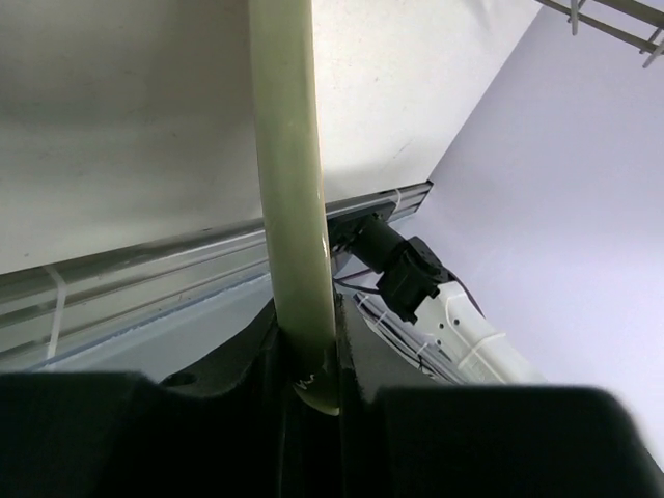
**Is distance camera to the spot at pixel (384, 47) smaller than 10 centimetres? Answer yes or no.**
no

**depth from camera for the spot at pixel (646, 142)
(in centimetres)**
61.3 centimetres

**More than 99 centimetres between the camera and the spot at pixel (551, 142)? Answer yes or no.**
no

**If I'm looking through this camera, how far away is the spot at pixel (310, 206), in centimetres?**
9.9 centimetres

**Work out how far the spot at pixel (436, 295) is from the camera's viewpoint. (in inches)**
19.1 inches

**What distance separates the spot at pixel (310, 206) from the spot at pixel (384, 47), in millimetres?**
278 millimetres

